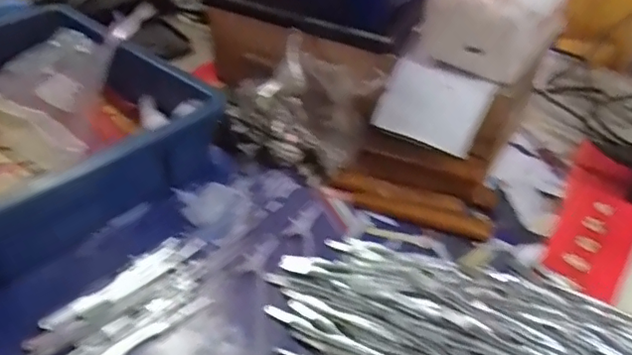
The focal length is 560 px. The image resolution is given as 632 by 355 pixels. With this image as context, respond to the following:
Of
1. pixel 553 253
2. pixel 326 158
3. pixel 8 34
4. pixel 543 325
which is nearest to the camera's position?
pixel 543 325

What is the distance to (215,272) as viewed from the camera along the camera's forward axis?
438 mm

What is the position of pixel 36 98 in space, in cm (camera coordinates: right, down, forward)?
(-28.3, -8.0, 56.3)

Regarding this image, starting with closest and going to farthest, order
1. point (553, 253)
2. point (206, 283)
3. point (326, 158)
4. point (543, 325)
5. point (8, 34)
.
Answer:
point (543, 325) → point (206, 283) → point (553, 253) → point (326, 158) → point (8, 34)

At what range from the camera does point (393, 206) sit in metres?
0.51

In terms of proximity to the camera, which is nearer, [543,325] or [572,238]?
[543,325]

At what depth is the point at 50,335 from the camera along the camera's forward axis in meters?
0.38

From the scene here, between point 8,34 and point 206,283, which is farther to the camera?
point 8,34

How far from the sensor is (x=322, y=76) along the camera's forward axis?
0.50m

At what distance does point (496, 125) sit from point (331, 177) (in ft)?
0.51

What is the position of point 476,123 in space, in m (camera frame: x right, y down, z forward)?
(0.135, -0.045, 0.468)

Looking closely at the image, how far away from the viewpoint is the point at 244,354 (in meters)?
0.38

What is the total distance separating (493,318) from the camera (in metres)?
0.39

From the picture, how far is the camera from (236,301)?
0.42 metres

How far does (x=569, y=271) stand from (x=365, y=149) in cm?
20.3

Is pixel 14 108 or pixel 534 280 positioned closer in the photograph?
pixel 534 280

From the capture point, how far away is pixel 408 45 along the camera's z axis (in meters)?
0.52

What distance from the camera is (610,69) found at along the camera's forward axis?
756mm

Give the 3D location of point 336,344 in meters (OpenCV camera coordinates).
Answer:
(0.014, 0.115, 0.384)

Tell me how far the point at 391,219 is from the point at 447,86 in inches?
4.98

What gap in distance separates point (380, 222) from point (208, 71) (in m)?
0.30

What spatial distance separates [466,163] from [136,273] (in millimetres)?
299

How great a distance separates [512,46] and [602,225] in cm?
18.6
